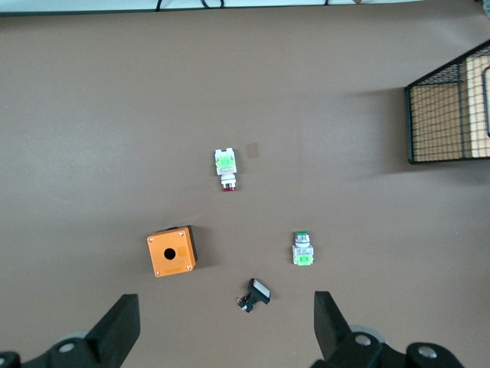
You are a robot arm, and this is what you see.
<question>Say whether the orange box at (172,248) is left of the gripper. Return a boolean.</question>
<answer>true</answer>
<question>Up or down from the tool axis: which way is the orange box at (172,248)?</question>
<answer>down</answer>
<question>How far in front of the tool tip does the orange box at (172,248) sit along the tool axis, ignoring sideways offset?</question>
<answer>around 38.1 cm</answer>
